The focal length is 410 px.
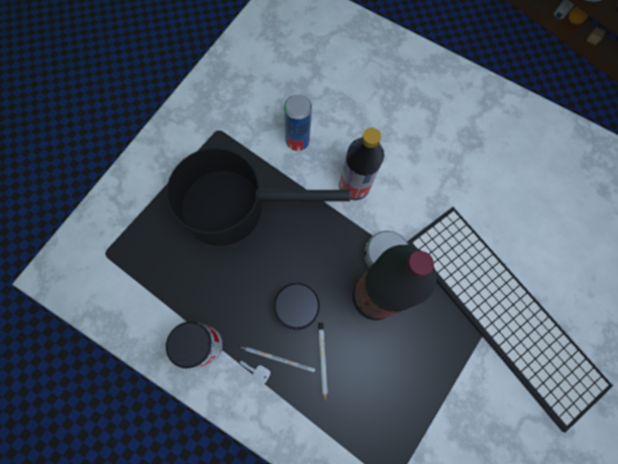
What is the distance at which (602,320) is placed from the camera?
2.641 feet

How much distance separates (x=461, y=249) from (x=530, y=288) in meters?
0.156

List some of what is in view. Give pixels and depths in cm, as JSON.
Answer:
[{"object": "can", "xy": [193, 345], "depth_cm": 66.0}, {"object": "pen", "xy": [278, 359], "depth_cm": 75.6}, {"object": "pot", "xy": [227, 195], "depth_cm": 84.8}, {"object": "bottle", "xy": [362, 164], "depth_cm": 71.3}]

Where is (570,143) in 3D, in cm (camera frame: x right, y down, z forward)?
(57.8, -19.7, 91.6)

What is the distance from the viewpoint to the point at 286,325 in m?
0.749

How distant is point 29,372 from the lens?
1475 millimetres

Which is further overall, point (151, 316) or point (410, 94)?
point (410, 94)

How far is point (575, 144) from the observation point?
916mm

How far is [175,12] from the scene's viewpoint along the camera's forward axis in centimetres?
195.3

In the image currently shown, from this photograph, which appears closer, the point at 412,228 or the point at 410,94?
the point at 412,228

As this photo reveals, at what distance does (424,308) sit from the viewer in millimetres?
799

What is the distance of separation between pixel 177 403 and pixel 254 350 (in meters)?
0.884

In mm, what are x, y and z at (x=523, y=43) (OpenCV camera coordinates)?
(1021, -894, 1964)

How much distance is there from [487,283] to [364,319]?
0.821 feet

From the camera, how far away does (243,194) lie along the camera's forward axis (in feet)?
2.790

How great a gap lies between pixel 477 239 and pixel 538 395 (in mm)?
303

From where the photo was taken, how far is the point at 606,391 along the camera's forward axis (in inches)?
29.68
